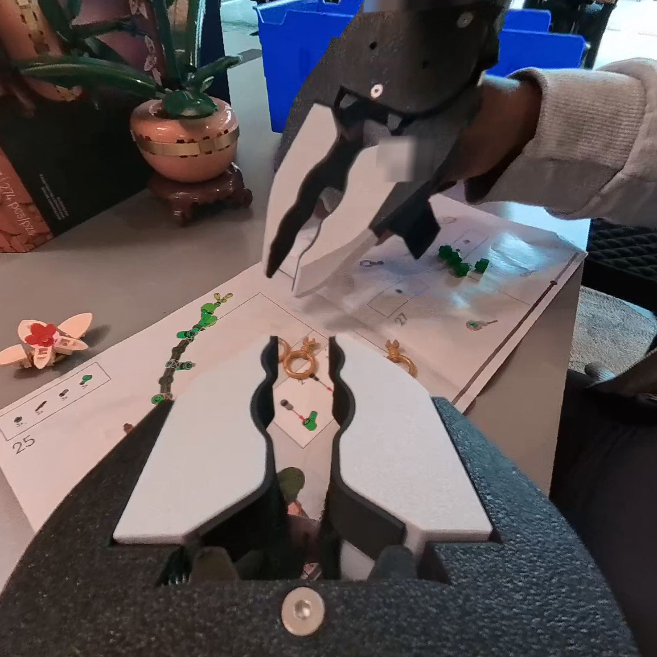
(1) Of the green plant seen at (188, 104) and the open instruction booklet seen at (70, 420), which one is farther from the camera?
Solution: The green plant
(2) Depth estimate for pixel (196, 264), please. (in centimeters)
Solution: 27.2 centimeters
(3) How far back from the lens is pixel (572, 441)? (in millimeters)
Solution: 319 millimeters
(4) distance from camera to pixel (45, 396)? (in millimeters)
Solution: 183 millimeters
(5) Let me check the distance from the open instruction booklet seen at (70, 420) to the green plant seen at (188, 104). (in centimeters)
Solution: 21.3 centimeters
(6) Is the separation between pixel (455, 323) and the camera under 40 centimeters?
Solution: Yes
